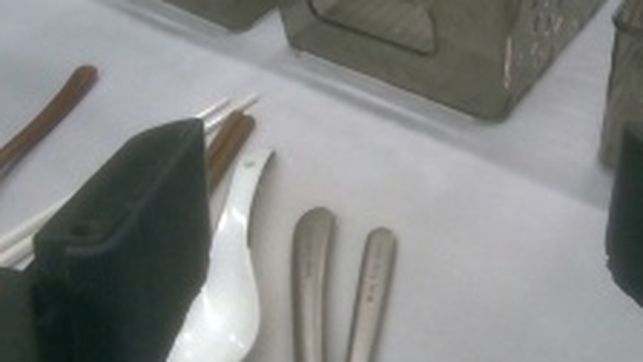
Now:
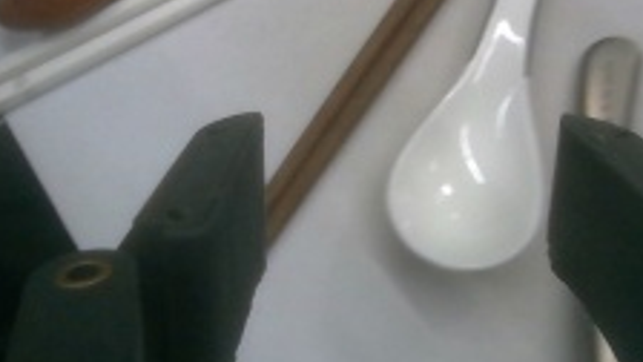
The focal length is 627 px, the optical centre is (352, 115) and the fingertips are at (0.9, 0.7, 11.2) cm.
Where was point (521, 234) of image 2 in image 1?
[243, 349]
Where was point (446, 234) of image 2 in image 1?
out of view
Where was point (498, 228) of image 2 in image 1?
[222, 351]
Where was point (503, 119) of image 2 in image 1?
[231, 279]
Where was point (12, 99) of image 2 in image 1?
out of view
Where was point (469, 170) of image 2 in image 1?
[203, 319]
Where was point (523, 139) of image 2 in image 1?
[246, 288]
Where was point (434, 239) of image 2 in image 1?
out of view
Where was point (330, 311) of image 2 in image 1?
out of view
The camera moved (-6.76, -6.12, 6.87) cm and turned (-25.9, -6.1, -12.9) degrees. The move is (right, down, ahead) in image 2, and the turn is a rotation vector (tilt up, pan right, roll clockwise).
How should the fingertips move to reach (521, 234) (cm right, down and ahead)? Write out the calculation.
In image 1: (243, 349)
Lens distortion: small
Corrected for the turn = (243, 349) rotated by (25.9, 6.1, 12.9) degrees = (300, 36)
Shift in x = 300 − 521 = -221 px
Pixels from centre = 300 − 352 = -52 px
Depth = (focal length × move right − pixels from centre × move ahead) ÷ shift = (627 × (-6.76) − (-52) × 6.87) ÷ (-221) = (-4238.52 − (-357.24)) ÷ (-221) = -3881.28 ÷ (-221) = 17.6 cm
Right of the camera = (x − centre x) × depth ÷ focal length = (521 − 352) × 17.6 ÷ 627 = 4.7 cm
Down from the camera = (y − centre y) × depth ÷ focal length = (234 − 115) × 17.6 ÷ 627 = 3.3 cm
From the fingertips = (right, down, depth) − fingertips = (4.7, 3.3, 17.6) − (0.9, 0.7, 11.2) = (3.8, 2.6, 6.4) cm
Would closing now pinch that exact spot? no
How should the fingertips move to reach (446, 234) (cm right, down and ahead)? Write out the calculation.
In image 1: out of view, so can't triangulate
Depth ≈ 16.8 cm
Right of the camera = (x − centre x) × depth ÷ focal length = (446 − 352) × 16.8 ÷ 627 = 2.5 cm
Down from the camera = (y − centre y) × depth ÷ focal length = (234 − 115) × 16.8 ÷ 627 = 3.2 cm
From the fingertips = (right, down, depth) − fingertips = (2.5, 3.2, 16.8) − (0.9, 0.7, 11.2) = (1.6, 2.5, 5.6) cm
Would closing now pinch that exact spot? no
